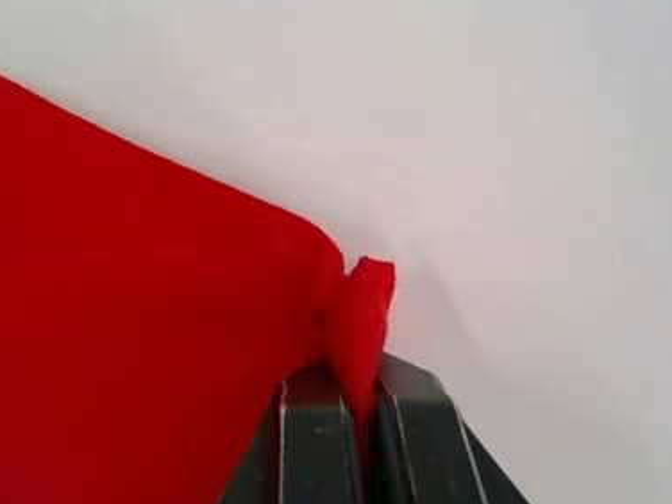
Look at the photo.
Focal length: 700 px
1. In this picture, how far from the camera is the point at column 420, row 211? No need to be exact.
About 12cm.
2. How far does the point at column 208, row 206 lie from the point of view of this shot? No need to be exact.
Roughly 12cm.
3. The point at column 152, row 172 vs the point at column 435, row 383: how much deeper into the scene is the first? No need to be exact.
Looks like 4cm.
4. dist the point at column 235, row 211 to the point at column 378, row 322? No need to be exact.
4cm
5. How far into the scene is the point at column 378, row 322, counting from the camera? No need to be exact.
9cm, roughly.
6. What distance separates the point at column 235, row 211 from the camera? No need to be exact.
Around 12cm.
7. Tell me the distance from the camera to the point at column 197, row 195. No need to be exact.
12cm, roughly.
